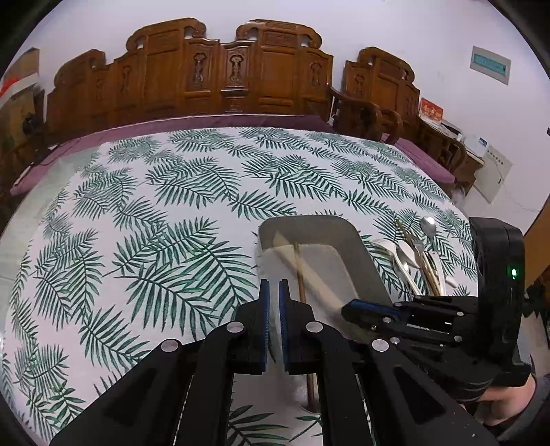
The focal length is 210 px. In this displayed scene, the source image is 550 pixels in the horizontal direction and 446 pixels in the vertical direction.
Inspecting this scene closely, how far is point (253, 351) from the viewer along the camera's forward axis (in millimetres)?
70

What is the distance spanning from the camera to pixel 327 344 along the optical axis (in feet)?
0.22

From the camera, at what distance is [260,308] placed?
3.75 inches

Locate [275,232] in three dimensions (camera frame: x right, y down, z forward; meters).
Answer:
(0.001, -0.001, 0.265)

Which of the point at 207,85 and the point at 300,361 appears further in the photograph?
the point at 207,85

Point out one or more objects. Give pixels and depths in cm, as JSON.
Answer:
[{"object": "pale chopstick", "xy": [320, 281], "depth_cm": 25.3}, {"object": "dark chopstick", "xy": [300, 268], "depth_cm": 26.5}, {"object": "tray", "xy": [364, 250], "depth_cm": 23.4}, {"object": "leaf-print tablecloth", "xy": [172, 213], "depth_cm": 31.0}]

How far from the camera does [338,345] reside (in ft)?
0.22

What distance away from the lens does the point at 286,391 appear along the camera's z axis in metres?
0.16

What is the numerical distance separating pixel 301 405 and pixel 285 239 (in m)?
0.20

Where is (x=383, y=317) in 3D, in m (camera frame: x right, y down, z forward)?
(0.091, 0.070, 0.151)

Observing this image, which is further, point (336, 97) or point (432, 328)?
point (336, 97)

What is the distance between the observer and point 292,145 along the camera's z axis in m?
0.54

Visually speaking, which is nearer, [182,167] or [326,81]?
[182,167]

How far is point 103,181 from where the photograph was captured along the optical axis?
1.158 ft

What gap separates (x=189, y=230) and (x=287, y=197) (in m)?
0.18

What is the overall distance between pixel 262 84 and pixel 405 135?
1148mm

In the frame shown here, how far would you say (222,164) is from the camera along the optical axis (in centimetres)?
42.7

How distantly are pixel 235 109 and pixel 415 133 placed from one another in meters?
1.38
